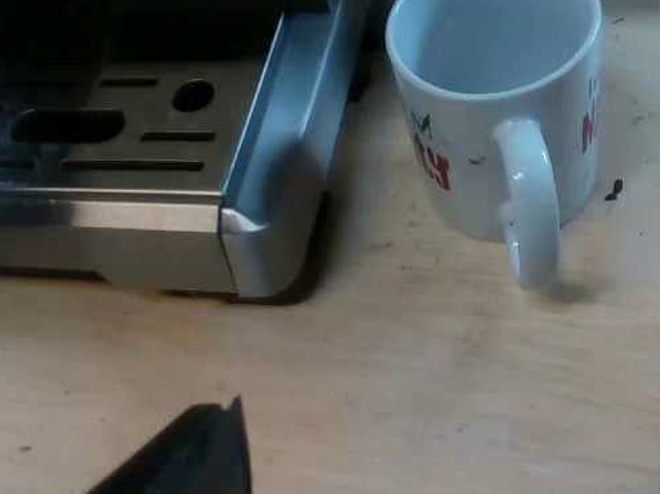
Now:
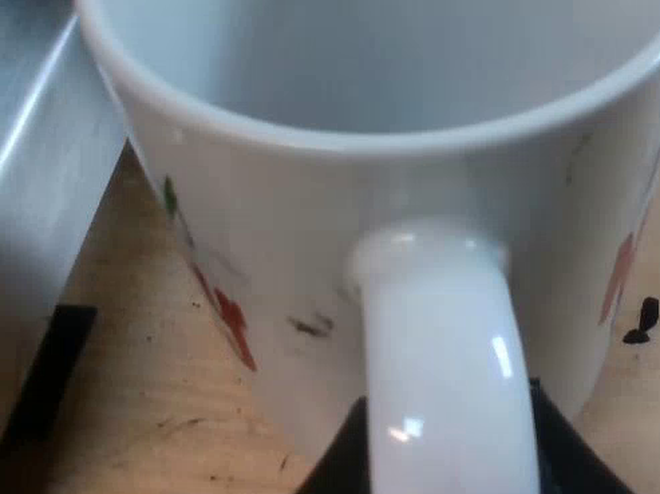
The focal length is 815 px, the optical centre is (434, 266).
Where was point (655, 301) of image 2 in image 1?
[620, 181]
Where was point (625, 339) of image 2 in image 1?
[606, 198]
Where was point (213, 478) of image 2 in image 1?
[403, 267]
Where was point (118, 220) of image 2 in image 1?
[332, 150]
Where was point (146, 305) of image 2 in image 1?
[355, 192]
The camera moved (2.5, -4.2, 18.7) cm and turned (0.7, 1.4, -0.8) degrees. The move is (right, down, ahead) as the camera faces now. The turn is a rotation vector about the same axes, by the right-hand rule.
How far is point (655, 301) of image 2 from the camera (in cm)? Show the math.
Match in image 1: (620, 181)
Lens distortion: small
Without the rotation = (620, 181) rotated by (-0.7, -1.4, 0.8) degrees = (600, 194)
Shift in y = 194 − 301 = -107 px
Pixels from centre = 194 − 266 = -72 px
Depth = (focal length × move down − pixels from centre × move ahead) ÷ shift = (815 × (-4.2) − (-72) × 18.7) ÷ (-107) = (-3423 − (-1346.4)) ÷ (-107) = -2076.6 ÷ (-107) = 19.4 cm
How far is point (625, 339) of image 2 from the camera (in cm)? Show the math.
Match in image 1: (606, 198)
Lens distortion: small
Without the rotation = (606, 198) rotated by (-0.7, -1.4, 0.8) degrees = (586, 211)
Shift in y = 211 − 339 = -128 px
Pixels from centre = 211 − 266 = -55 px
Depth = (focal length × move down − pixels from centre × move ahead) ÷ shift = (815 × (-4.2) − (-55) × 18.7) ÷ (-128) = (-3423 − (-1028.5)) ÷ (-128) = -2394.5 ÷ (-128) = 18.7 cm
